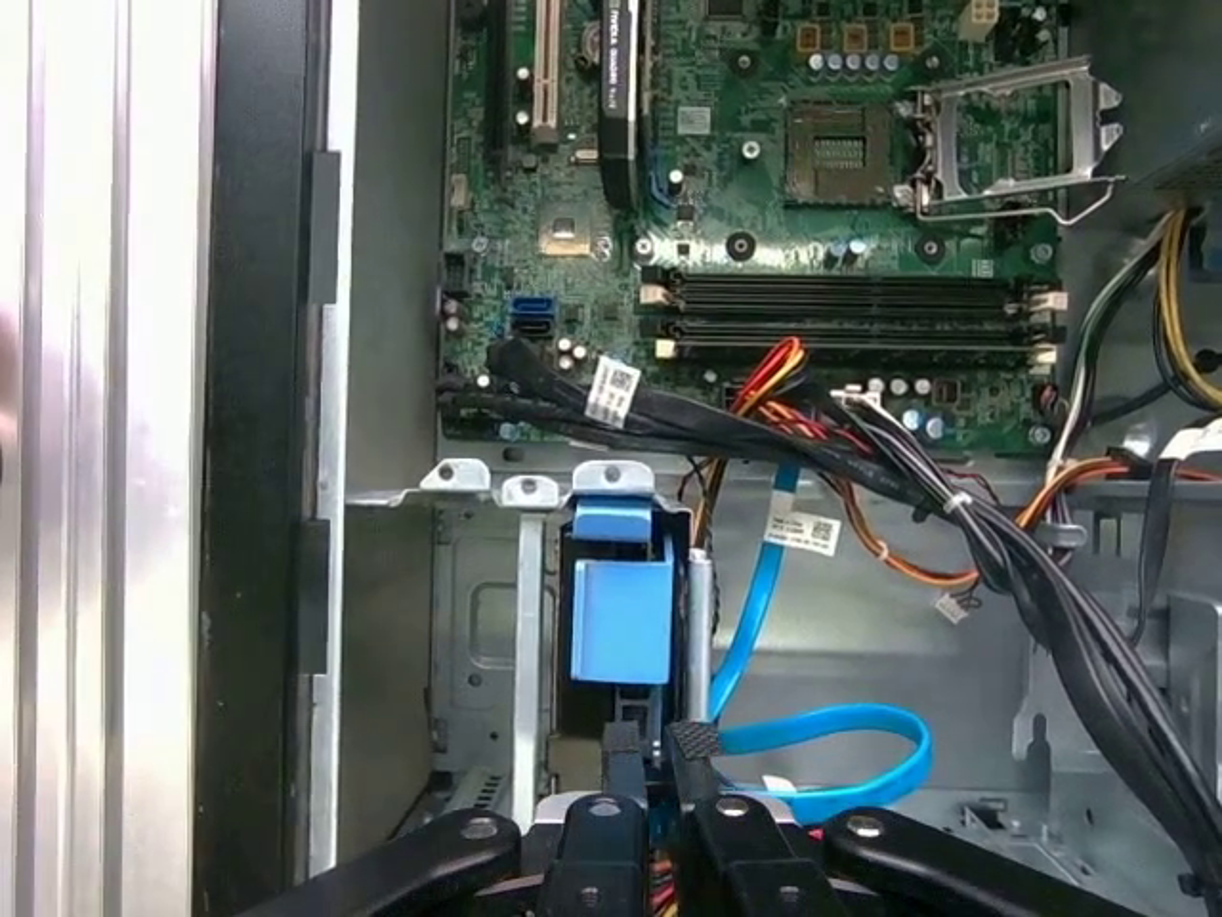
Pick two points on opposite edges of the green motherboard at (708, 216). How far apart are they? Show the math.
Actual span ≈ 24.3 cm
Opposite edges: (446, 206), (1057, 230)
Span in the image = √((1057 − 446)² + (230 − 206)²) = 611 px
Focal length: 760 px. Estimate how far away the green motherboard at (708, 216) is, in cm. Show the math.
Depth = focal length × actual span / span in the image = 760 × 24.3 / 611 = 30.2 cm
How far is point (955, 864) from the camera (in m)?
0.100
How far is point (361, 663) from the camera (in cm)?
22.8
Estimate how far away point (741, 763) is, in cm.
31.7
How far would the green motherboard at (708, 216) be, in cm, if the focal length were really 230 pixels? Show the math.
Depth = focal length × actual span / span in the image = 230 × 24.3 / 611 = 9.1 cm
